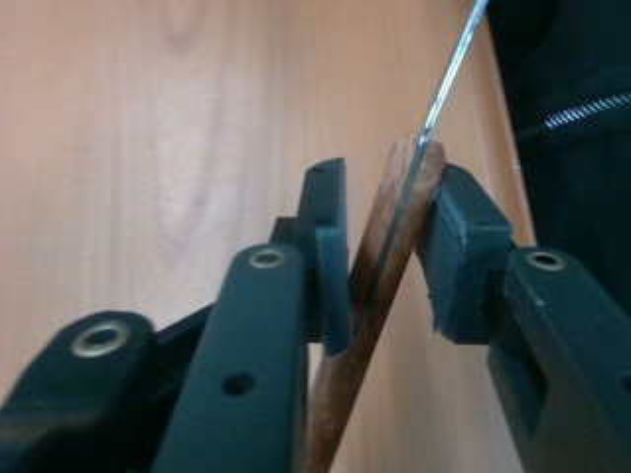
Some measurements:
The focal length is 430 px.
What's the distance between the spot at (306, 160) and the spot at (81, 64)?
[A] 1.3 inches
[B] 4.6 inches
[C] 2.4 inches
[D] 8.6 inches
B
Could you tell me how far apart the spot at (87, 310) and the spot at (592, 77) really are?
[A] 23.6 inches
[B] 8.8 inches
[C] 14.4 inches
B
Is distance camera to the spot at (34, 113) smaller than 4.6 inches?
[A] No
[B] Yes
A
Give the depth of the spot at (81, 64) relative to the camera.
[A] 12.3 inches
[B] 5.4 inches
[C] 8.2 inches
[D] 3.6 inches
C
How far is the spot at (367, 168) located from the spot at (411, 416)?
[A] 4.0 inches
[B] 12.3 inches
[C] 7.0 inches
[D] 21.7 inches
A
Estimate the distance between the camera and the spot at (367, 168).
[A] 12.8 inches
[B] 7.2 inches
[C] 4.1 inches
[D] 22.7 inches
B
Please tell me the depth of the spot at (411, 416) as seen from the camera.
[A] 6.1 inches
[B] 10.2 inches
A
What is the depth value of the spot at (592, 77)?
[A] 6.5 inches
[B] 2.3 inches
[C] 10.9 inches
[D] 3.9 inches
A
